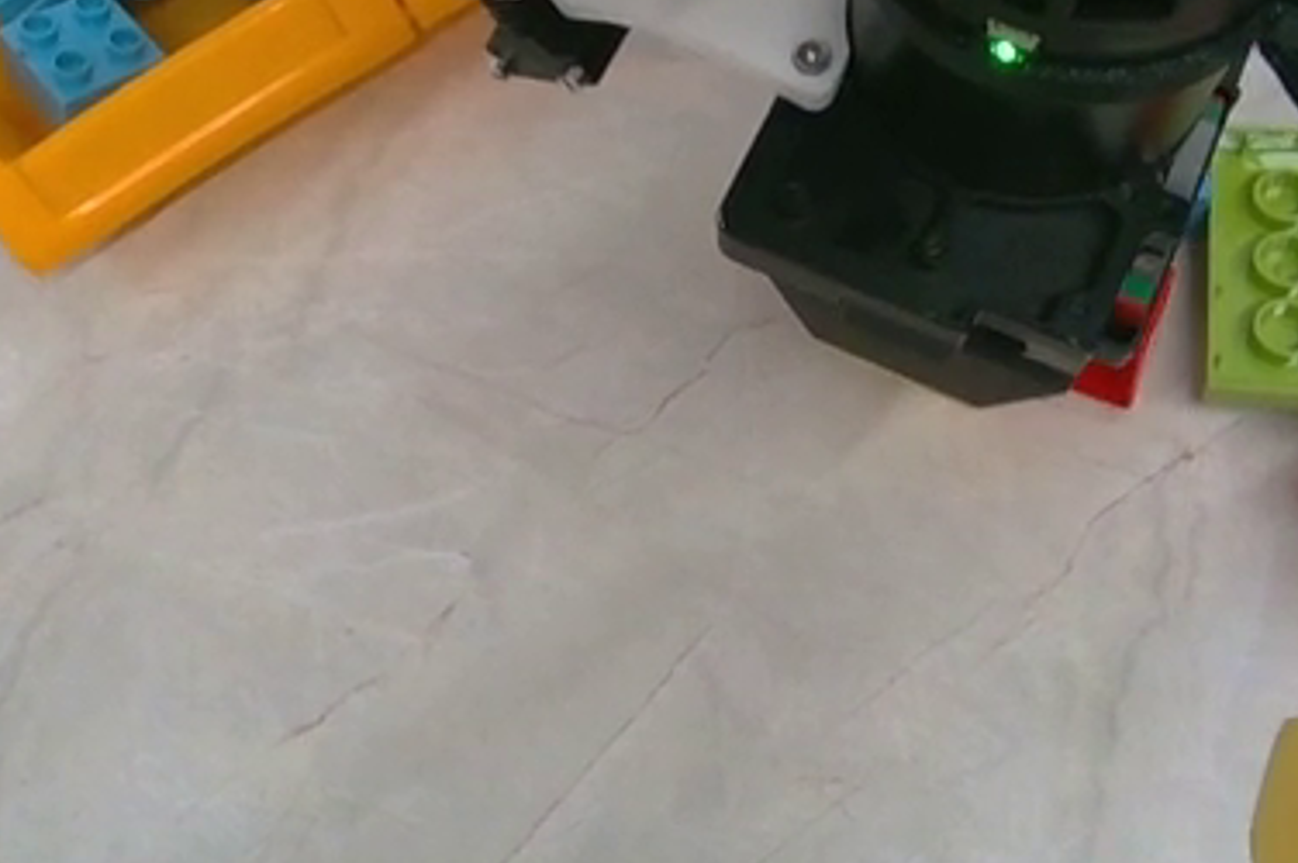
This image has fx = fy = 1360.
**Question:** Would a finger opening of 2 cm be wide enough for the blue lego located at (77, 50)?
[A] Yes
[B] No
**Answer:** B

**Question:** Should the blue lego located at (77, 50) go left or right if it is to be horizontally centred in this photo?
[A] right
[B] left
**Answer:** A

